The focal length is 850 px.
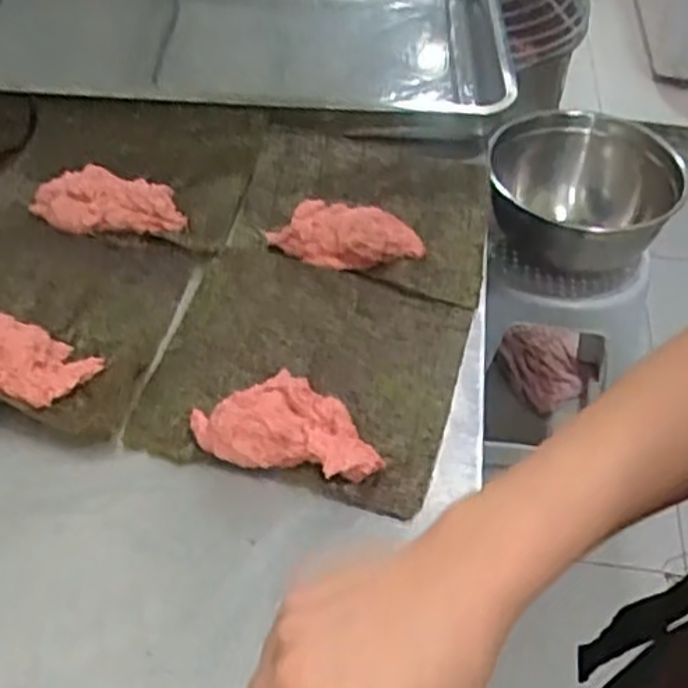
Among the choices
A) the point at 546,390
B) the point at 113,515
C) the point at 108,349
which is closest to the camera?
the point at 113,515

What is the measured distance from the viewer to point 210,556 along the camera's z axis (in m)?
0.492

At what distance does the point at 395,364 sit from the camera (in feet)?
1.942

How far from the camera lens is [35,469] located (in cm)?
52.8

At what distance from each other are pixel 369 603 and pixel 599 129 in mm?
1041

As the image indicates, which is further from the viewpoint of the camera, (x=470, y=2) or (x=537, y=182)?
(x=537, y=182)

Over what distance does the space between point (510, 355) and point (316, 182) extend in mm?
1001

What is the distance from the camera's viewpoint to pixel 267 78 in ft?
3.492

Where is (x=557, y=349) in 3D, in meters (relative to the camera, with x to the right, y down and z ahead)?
(0.425, 0.011, 1.682)

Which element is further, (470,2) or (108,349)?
(470,2)

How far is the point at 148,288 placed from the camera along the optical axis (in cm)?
63.0

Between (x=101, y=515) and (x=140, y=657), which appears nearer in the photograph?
(x=140, y=657)

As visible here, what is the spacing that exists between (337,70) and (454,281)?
1.565ft

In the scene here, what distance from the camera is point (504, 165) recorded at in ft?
4.038

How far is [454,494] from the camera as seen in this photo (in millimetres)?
528

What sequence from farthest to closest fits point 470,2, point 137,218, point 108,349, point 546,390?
point 546,390, point 470,2, point 137,218, point 108,349

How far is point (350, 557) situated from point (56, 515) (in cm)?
17.4

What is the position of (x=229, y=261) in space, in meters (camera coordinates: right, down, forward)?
(-0.086, -0.062, 0.643)

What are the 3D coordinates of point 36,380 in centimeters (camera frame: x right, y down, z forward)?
(-19.7, 2.3, 55.5)

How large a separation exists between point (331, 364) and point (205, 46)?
0.630 metres

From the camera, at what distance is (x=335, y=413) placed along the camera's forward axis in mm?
532

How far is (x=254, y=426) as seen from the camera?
51.5 cm

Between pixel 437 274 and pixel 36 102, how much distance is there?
38.4cm
